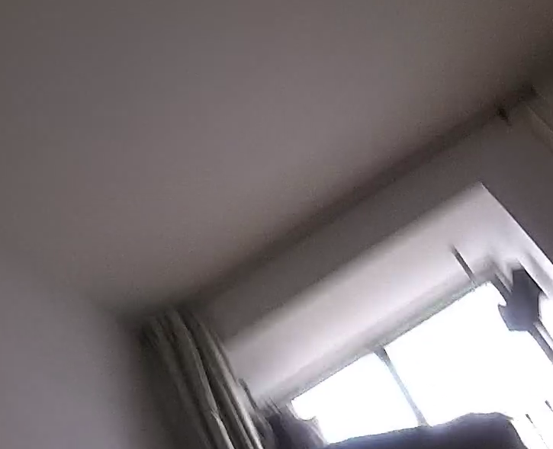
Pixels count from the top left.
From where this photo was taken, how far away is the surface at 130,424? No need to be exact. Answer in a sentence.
Along the camera's viewing axis, the surface at 130,424 is 2.3 meters out.
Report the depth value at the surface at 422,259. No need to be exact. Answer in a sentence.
The surface at 422,259 appears at a camera distance of 2.8 meters.
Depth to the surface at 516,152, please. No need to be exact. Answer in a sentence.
Seen from the camera, the surface at 516,152 lies at a depth of 2.6 meters.
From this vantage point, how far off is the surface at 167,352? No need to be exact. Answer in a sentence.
The z-distance from the camera to the surface at 167,352 is 2.8 meters.
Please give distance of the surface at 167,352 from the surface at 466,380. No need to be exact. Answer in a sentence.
The surface at 466,380 lies at a distance from the surface at 167,352 of about 1.5 meters.
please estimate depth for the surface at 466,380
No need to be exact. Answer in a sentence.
The surface at 466,380 lies at roughly 2.5 meters from the camera.
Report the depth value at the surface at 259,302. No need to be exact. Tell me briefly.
The camera depth at the surface at 259,302 is 2.8 meters.
